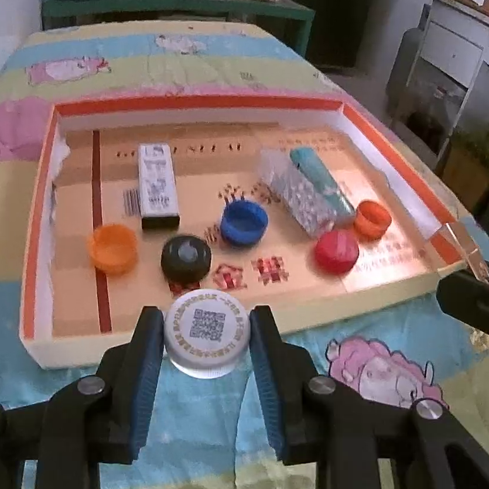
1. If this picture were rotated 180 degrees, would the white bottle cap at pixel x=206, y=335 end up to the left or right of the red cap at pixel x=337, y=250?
Right
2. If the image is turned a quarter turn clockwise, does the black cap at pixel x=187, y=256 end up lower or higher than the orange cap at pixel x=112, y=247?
Lower
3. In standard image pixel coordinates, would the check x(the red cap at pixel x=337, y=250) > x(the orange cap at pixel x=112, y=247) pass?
Yes
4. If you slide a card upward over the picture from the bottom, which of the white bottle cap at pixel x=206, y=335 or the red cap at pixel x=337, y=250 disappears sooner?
The white bottle cap
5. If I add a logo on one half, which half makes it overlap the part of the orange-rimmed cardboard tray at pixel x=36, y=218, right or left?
Left
